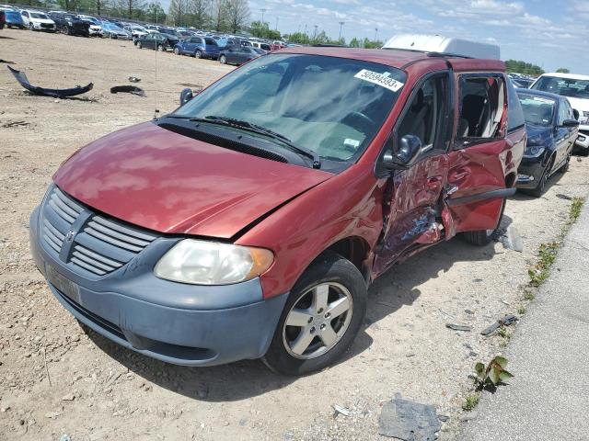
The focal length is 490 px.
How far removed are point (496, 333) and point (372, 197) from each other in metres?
1.70

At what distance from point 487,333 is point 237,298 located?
2.39 m

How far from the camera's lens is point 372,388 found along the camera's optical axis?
311 centimetres

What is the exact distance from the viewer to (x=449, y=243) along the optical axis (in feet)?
19.2

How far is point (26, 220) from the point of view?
4.73 metres

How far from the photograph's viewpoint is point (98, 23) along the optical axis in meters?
53.1

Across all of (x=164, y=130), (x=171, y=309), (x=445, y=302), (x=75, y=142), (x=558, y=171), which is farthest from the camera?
(x=558, y=171)

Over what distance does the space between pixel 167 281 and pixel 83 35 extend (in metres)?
50.9

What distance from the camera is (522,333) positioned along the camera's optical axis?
155 inches

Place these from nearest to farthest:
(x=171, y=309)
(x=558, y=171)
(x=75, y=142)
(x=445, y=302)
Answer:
(x=171, y=309), (x=445, y=302), (x=75, y=142), (x=558, y=171)

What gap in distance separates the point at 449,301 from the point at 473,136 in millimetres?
1618

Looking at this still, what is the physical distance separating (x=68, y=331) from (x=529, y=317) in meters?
3.62

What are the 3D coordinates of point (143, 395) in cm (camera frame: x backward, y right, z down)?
(-278, -85, 99)

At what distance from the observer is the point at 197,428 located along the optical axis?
2607 mm

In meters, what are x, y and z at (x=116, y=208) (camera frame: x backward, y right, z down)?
(-2.57, -0.93, -0.06)

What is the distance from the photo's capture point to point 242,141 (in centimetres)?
319

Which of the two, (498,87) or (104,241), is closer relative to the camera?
(104,241)

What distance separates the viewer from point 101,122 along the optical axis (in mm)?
9812

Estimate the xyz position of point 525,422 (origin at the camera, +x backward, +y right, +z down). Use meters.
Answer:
(-2.95, 1.37, 1.20)

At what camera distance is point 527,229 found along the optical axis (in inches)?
267

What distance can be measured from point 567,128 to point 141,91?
11.2 metres

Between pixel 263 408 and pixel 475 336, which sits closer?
pixel 263 408

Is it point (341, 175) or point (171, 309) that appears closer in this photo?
point (171, 309)
